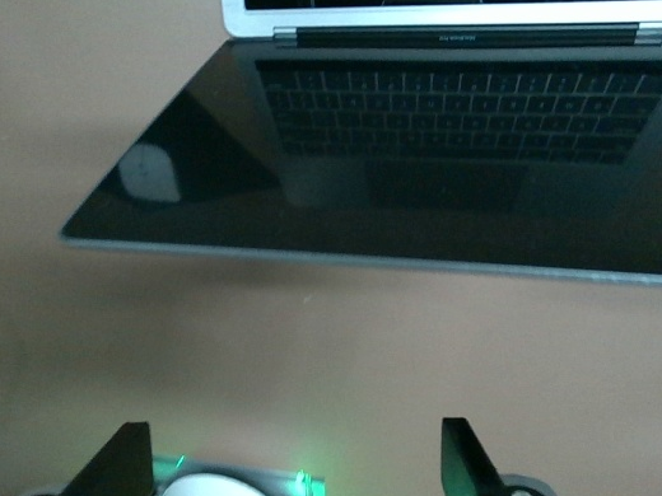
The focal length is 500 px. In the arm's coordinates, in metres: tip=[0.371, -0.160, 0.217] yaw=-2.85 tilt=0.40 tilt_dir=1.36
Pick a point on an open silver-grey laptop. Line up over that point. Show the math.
Open silver-grey laptop: pixel (453, 125)
Spot straight below the gripper: (374, 202)
Offset right in the picture ≈ 0.047 m
Offset up in the picture ≈ 0.078 m
Picture right, in the arm's axes = (cos(yaw), sin(yaw)) = (cos(-2.85), sin(-2.85)) = (-0.958, -0.287)
Picture up, in the arm's axes = (-sin(yaw), cos(yaw)) = (0.287, -0.958)
Move = offset right × picture right + offset up × picture up = 0.047 × (-0.958, -0.287) + 0.078 × (0.287, -0.958) = (-0.023, -0.088) m
Goal = tip + move = (0.371, -0.160) + (-0.023, -0.088) = (0.348, -0.248) m
Length of the move = √((-0.023)² + (-0.088)²) = 0.091 m
Lined up to begin with (within 0.02 m)? 0.091 ≥ 0.02, so no
